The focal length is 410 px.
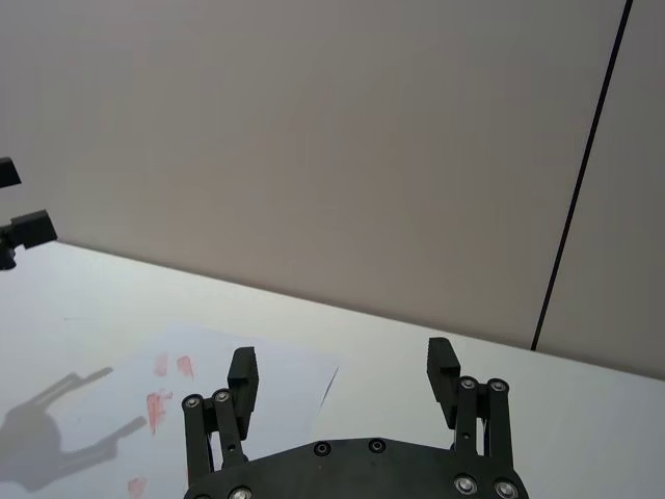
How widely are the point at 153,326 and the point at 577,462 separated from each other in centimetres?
42.0

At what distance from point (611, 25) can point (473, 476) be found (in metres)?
0.324

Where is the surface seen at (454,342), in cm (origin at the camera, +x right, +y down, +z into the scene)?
(12.8, 9.6, 42.4)

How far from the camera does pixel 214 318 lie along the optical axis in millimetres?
468

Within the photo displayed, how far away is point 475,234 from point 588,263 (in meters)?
0.099

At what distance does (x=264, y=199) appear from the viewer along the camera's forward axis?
46.0 centimetres

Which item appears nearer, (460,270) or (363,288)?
(460,270)

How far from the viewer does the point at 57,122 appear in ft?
1.714

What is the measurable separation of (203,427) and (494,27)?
33.0 cm

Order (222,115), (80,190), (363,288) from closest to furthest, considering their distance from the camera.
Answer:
1. (222,115)
2. (363,288)
3. (80,190)

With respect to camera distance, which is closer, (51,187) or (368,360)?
(368,360)

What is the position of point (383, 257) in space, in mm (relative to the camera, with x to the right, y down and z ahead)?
(57, 8, 438)

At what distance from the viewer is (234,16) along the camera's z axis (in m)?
0.375

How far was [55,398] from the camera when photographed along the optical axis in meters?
0.370

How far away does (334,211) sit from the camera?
434 mm

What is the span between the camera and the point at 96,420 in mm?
349

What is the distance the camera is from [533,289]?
391mm

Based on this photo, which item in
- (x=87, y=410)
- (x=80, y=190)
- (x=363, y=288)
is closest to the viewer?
(x=87, y=410)

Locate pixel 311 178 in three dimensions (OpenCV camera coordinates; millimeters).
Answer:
(-20, -74, 425)

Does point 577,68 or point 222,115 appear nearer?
point 577,68

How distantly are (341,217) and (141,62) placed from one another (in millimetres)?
271

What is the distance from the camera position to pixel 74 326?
1.492 feet

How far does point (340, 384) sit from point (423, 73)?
28.5cm
